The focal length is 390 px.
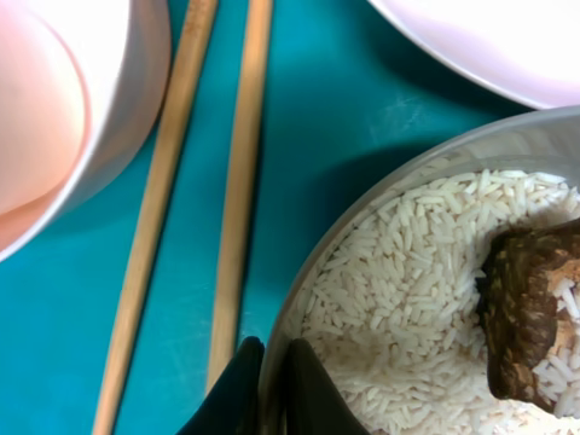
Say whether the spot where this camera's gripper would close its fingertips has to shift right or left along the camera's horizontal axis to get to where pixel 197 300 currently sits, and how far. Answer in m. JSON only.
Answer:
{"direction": "left", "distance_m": 0.025}

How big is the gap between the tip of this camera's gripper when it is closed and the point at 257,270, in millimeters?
30

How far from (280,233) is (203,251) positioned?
0.97 inches

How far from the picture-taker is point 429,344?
0.099 meters

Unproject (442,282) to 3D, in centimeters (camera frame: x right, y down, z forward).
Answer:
(3.7, 1.6, 9.7)

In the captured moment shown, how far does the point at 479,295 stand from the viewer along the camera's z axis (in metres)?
0.097

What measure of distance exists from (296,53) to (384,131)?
32 mm

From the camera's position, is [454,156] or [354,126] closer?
[454,156]

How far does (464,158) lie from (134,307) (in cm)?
10.3

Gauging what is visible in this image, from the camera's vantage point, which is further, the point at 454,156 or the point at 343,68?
the point at 343,68

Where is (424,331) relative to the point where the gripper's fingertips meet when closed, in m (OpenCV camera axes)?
(0.038, -0.006, 0.004)

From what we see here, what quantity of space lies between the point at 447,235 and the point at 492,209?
13mm

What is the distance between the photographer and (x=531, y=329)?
0.267 ft

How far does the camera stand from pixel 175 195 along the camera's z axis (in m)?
0.117

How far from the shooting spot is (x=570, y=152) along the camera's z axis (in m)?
0.087

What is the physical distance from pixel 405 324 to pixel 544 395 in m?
0.031

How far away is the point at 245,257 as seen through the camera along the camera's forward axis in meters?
0.118

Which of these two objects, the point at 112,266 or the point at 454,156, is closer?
the point at 454,156

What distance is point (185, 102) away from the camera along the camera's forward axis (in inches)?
4.35

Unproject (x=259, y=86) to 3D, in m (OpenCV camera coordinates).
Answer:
(-0.009, -0.036, 0.108)

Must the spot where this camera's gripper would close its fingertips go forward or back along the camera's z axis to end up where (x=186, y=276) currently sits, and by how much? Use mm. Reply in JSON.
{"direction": "forward", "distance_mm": 26}

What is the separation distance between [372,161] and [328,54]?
3.1 centimetres

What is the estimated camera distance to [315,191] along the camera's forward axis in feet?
0.368

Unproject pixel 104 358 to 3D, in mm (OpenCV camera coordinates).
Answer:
(-63, 47, 129)

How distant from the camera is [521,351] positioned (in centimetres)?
8.2
